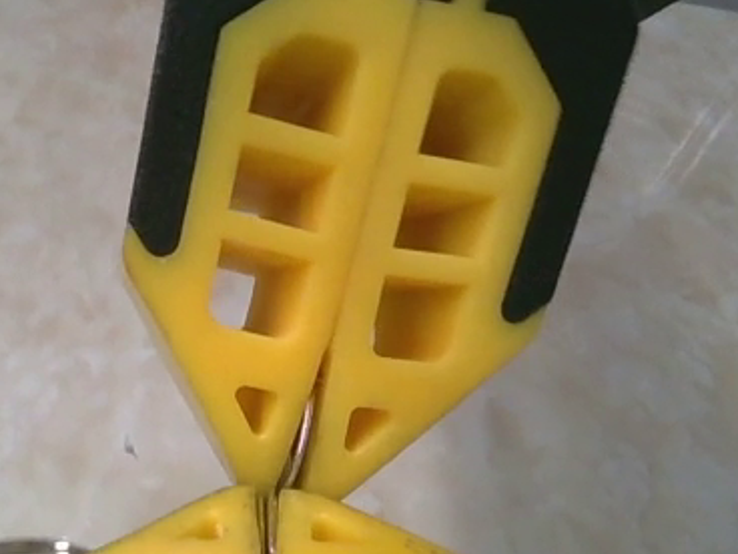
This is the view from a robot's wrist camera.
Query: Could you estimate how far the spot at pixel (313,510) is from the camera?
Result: about 3.4 inches
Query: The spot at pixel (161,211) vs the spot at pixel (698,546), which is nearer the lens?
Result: the spot at pixel (161,211)
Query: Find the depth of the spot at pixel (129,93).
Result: about 17.0 inches
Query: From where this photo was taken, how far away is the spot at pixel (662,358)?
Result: about 16.2 inches
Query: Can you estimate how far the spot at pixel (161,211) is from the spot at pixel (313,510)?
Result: about 1.4 inches
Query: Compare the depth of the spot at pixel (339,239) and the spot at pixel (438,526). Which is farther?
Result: the spot at pixel (438,526)
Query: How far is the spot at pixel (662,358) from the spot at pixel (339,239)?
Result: about 14.1 inches
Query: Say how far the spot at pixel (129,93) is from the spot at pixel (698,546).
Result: about 14.0 inches
